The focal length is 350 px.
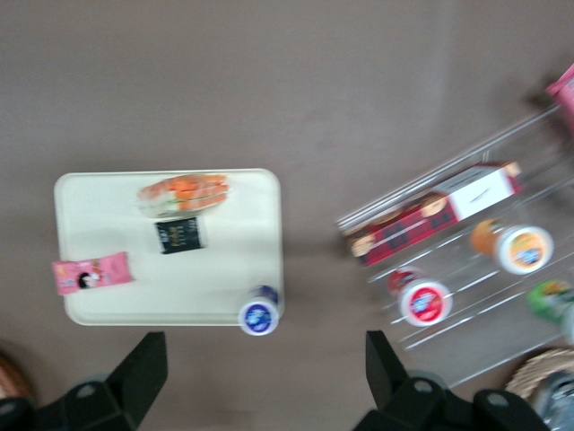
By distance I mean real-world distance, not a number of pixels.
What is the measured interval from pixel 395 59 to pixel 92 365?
2.433ft

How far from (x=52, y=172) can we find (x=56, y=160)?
0.077ft

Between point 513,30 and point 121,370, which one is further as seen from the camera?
point 513,30

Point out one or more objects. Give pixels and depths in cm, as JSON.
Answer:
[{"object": "tray", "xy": [247, 234], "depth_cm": 58.3}]

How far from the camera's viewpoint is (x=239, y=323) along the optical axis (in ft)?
1.971

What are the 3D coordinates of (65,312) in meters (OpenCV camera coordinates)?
(-0.405, 0.172, 0.613)

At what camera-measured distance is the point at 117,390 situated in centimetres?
10.5

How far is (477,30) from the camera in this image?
533 millimetres

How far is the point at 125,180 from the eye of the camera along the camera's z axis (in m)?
0.582

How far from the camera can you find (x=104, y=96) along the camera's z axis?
1.866 ft

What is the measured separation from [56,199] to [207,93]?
1.047 feet

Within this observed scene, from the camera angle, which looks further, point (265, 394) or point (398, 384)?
point (265, 394)

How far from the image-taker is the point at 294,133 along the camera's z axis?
0.563m

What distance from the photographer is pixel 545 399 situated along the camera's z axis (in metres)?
0.530

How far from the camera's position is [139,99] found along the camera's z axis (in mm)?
567

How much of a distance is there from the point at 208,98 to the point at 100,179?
0.758 ft

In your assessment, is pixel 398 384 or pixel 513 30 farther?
pixel 513 30

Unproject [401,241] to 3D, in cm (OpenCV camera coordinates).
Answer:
(14.8, 3.5, 46.3)
